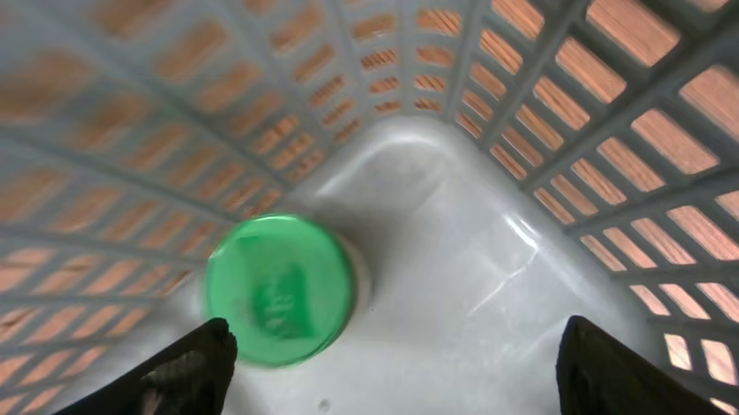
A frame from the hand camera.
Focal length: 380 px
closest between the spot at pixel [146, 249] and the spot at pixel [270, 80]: The spot at pixel [270, 80]
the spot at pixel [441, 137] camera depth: 24 centimetres
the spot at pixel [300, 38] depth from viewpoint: 15 centimetres
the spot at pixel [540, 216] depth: 22 centimetres
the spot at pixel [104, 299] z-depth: 19 centimetres
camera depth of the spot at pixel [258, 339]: 15 centimetres
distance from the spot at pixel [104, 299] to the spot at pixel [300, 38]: 17 centimetres
